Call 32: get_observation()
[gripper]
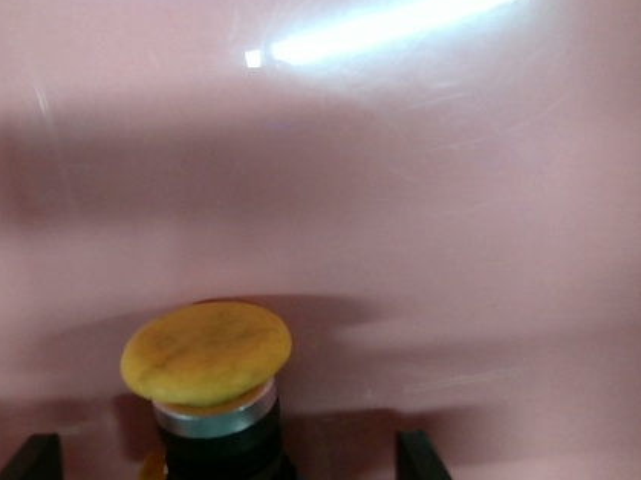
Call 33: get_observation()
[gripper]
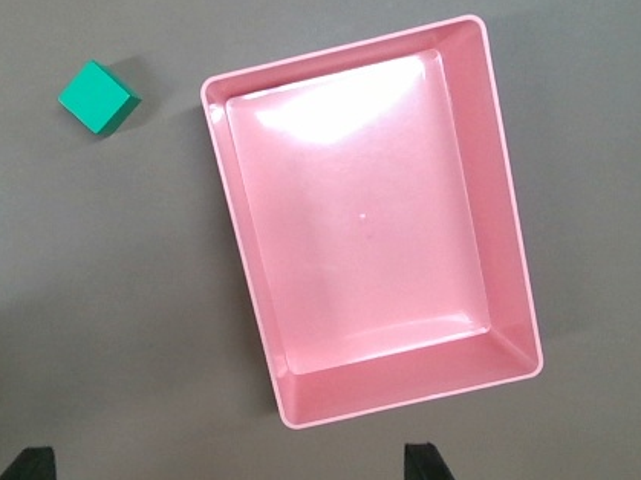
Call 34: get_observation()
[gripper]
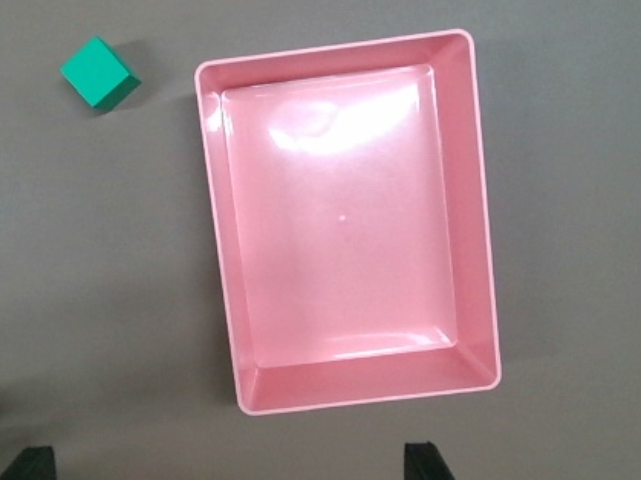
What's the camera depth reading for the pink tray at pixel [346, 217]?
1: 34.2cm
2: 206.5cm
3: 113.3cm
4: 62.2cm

4: 62.2cm

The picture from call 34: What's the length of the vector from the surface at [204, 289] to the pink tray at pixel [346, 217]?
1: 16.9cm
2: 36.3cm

1: 16.9cm

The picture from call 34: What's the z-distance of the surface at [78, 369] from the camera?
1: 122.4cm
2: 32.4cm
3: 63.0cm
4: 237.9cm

3: 63.0cm

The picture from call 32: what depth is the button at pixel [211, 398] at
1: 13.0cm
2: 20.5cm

1: 13.0cm

